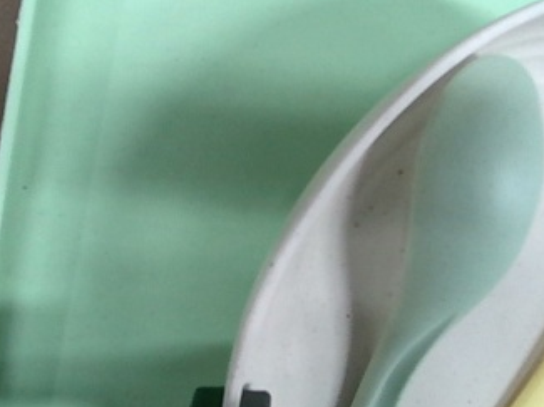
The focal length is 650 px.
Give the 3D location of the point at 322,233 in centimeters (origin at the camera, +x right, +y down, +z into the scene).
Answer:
(1.2, 0.7, 15.3)

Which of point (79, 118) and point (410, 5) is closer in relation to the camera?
point (79, 118)

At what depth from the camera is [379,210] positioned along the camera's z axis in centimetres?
15.9

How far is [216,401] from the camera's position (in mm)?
154

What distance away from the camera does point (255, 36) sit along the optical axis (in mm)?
180

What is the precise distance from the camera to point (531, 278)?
18.5cm

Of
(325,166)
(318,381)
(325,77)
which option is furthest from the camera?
(325,77)

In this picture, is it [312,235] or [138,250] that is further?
[138,250]

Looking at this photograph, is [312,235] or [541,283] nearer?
[312,235]

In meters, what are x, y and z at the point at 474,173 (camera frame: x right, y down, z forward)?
(0.045, -0.007, 0.144)

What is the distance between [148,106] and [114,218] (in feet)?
0.10

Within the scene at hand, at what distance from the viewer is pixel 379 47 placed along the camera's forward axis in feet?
0.64

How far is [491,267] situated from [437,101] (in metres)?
0.04

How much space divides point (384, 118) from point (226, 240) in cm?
7.2

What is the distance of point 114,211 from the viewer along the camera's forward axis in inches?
6.98

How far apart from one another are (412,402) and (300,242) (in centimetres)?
7.1

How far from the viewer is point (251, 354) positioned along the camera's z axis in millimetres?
146

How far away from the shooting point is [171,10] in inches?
6.70

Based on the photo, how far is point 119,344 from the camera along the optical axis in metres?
0.19

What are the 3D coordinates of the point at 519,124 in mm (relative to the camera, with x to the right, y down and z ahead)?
(55, -18, 145)

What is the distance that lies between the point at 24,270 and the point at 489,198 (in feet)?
0.39

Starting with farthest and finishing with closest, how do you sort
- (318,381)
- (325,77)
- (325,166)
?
(325,77) > (318,381) > (325,166)

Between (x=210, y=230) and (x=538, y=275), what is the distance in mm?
95
